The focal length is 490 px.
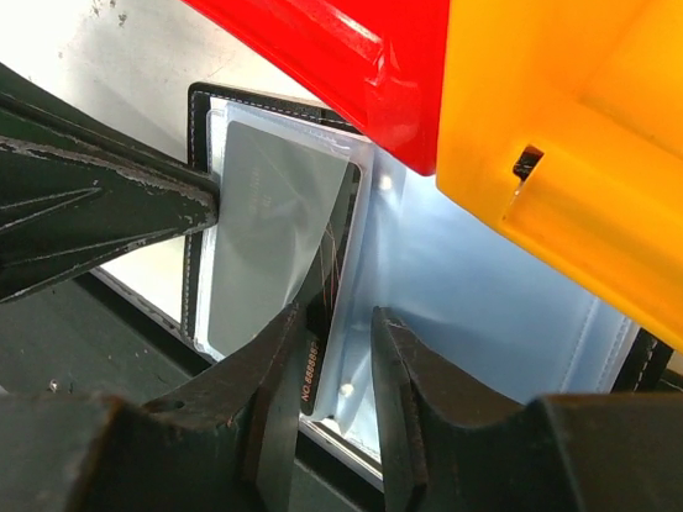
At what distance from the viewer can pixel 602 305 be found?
0.367ft

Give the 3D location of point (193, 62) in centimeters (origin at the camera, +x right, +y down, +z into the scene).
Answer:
(-5.1, -6.7, 16.7)

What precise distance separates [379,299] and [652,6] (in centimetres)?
9.6

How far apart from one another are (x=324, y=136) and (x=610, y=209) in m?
0.090

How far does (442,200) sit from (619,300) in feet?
0.179

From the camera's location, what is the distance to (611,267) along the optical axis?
7.8 cm

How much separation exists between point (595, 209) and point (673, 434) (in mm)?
45

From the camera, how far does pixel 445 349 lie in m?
0.139

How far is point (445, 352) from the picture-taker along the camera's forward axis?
0.456ft

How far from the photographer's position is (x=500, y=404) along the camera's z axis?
73 millimetres

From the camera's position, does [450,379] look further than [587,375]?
No

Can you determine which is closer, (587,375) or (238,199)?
(587,375)

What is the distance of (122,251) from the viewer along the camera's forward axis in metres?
0.163

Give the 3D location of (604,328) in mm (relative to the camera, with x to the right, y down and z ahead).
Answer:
(62, 17, 113)

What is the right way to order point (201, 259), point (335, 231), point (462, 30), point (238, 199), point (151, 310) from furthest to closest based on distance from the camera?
point (151, 310), point (201, 259), point (238, 199), point (335, 231), point (462, 30)

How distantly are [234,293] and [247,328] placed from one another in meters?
0.015

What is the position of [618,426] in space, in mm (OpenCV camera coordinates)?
(19, 12, 32)

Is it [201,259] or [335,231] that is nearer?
[335,231]

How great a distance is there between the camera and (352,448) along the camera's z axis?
181mm

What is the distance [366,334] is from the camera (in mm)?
155

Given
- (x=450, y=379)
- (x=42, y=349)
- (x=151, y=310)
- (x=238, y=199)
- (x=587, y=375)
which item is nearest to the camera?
(x=450, y=379)

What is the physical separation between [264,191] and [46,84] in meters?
0.135

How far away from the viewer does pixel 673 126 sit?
9.6cm
